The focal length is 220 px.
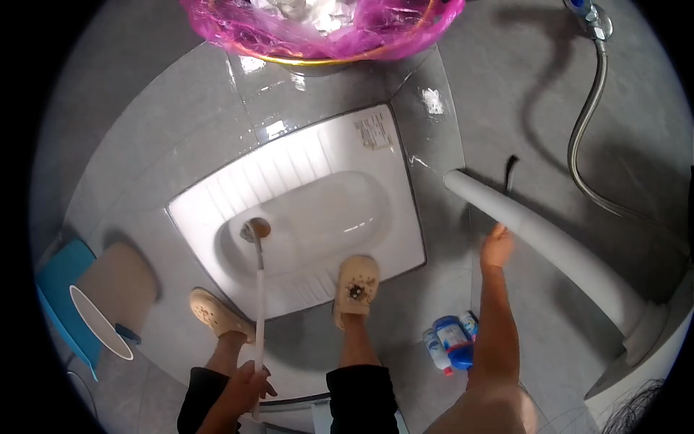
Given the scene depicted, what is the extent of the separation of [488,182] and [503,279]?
0.194m

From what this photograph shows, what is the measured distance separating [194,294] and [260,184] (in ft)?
1.218

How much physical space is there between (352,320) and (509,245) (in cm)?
38.5

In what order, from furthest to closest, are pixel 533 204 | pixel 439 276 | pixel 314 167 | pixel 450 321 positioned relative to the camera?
pixel 450 321
pixel 439 276
pixel 314 167
pixel 533 204

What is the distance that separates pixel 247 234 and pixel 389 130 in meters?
0.364

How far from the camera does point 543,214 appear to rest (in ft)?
0.933

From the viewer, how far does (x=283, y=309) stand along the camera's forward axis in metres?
0.572

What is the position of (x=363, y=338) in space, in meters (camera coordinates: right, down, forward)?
(-0.014, 0.280, 0.453)

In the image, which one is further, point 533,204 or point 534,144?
point 533,204

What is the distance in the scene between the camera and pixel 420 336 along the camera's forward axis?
2.468 feet

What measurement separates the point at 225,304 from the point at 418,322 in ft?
2.064

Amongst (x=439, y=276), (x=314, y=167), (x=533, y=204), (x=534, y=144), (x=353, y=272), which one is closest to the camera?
(x=534, y=144)

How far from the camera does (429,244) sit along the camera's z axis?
57.6 cm

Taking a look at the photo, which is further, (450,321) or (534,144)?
(450,321)

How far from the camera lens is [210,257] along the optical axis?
0.441 metres

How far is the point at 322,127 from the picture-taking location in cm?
39.8

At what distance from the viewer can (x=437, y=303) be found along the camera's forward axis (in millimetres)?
680

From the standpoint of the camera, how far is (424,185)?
0.506 metres

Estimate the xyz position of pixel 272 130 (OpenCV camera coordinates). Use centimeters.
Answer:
(-18.6, -16.4, 37.4)

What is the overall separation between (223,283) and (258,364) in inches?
12.07

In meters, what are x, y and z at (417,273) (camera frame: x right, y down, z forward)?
(0.140, 0.167, 0.617)

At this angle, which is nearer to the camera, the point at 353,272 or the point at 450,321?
the point at 353,272

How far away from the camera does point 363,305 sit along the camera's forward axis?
526 millimetres
